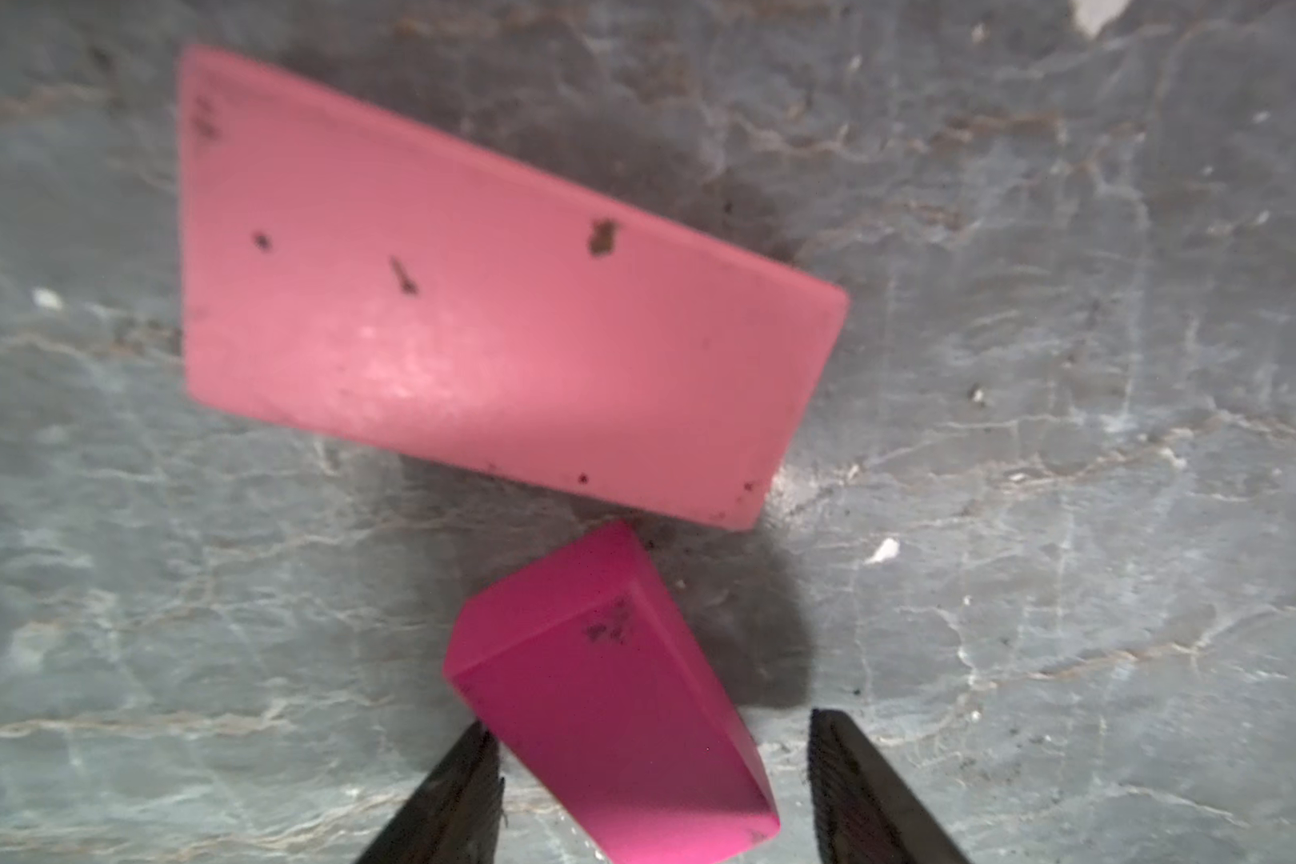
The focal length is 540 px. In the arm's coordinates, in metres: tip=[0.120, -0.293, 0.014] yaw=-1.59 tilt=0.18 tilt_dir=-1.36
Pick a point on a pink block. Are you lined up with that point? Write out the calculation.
Pink block: at (430, 304)
Going straight down, the gripper lands at: (652, 730)
Gap right in the image ≈ -0.023 m
Gap up in the image ≈ 0.077 m
Image right, in the arm's axes = (cos(yaw), sin(yaw)) = (cos(-1.59), sin(-1.59)) = (-0.019, -1.000)
Image up, in the arm's axes = (-sin(yaw), cos(yaw)) = (1.000, -0.019)
Move = gap right × image right + gap up × image up = -0.023 × (-0.019, -1.000) + 0.077 × (1.000, -0.019) = (0.077, 0.022) m
Target = tip + move = (0.120, -0.293) + (0.077, 0.022) = (0.197, -0.271) m
Length of the move = √(0.077² + 0.022²) = 0.080 m
Lined up (within 0.02 m)? 0.080 ≥ 0.02, so no
